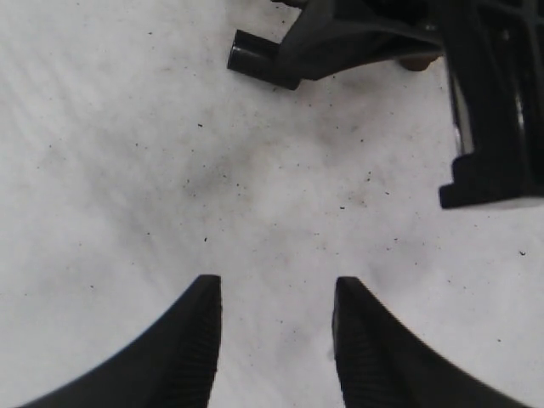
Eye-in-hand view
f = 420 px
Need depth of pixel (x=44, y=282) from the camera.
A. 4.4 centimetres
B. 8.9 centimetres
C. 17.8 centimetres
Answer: C
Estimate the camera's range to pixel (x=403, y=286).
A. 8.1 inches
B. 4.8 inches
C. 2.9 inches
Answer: A
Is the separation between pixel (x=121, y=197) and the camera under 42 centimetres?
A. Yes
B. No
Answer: A
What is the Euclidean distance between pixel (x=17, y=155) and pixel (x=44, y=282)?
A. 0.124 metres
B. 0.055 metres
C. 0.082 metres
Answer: B
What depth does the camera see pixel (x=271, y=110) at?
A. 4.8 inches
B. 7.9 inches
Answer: B
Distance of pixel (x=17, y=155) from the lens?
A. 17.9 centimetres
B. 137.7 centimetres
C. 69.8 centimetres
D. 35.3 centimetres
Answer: A
